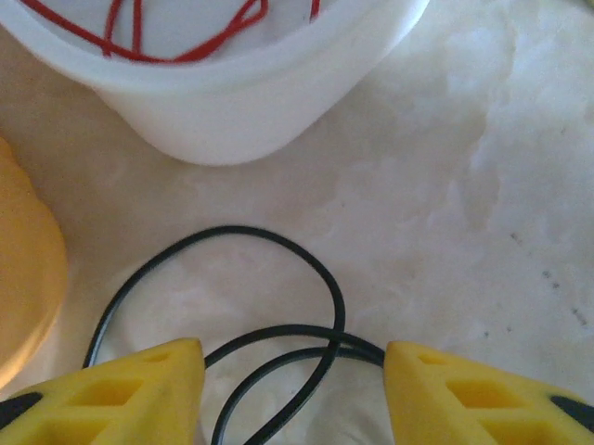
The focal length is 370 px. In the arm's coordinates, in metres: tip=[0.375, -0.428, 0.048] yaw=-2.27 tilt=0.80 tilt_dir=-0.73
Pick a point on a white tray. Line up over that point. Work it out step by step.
White tray: pixel (241, 111)
Spot straight below the gripper: (291, 358)
Error right in the picture ≈ -0.015 m
Error up in the picture ≈ 0.061 m
Picture right, in the arm's axes = (cos(yaw), sin(yaw)) = (cos(-2.27), sin(-2.27)) = (-0.644, -0.765)
Picture up, in the arm's axes = (-sin(yaw), cos(yaw)) = (0.765, -0.644)
Move = error right × picture right + error up × picture up = -0.015 × (-0.644, -0.765) + 0.061 × (0.765, -0.644) = (0.056, -0.028) m
Goal = tip + move = (0.375, -0.428) + (0.056, -0.028) = (0.431, -0.456) m
Distance to move = √(0.056² + (-0.028)²) = 0.063 m
Lined up before moving (within 0.02 m)? 0.063 ≥ 0.02, so no
